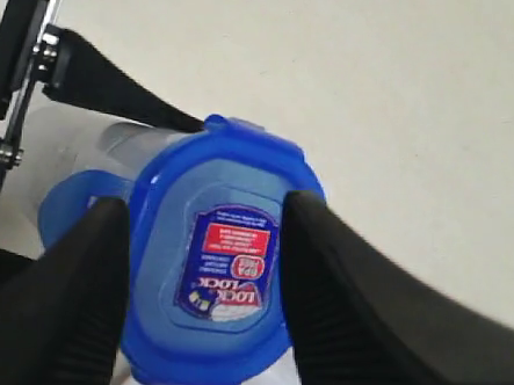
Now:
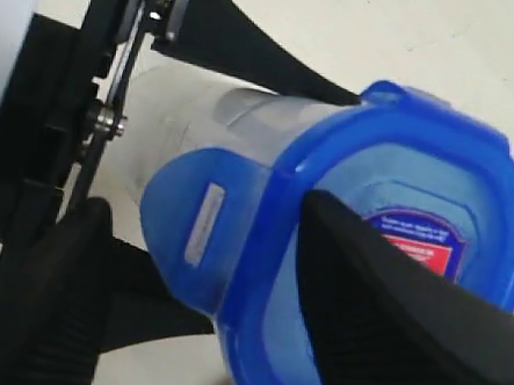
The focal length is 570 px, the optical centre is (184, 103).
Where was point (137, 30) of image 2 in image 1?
[29, 80]
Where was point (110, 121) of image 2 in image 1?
[9, 153]
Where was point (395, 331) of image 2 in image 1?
on the gripper
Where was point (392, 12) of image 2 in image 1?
[244, 50]
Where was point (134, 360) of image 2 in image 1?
hidden
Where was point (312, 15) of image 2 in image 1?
[180, 56]
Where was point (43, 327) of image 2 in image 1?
on the gripper
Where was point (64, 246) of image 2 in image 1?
on the gripper
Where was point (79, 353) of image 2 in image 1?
on the gripper
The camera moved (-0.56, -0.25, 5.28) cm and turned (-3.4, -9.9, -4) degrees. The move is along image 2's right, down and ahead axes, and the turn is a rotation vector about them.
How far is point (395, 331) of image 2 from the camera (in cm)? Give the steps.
Same point in image 1: it moves with the camera, so can't triangulate
Depth by eye ≈ 6.8 cm
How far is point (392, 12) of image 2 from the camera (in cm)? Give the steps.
Same point in image 1: (244, 50)
Lens distortion: small
Without the rotation = (244, 50) rotated by (3.4, 9.9, 4) degrees = (352, 21)
Disparity in x = 352 − 392 = -40 px
Pixels from centre = 352 − 184 = 168 px
Depth = (focal length × move right − pixels from centre × move ahead) ÷ disparity = (570 × (-0.56) − 168 × 5.28) ÷ (-40) = (-319.2 − 887.04) ÷ (-40) = -1206.24 ÷ (-40) = 30.2 cm
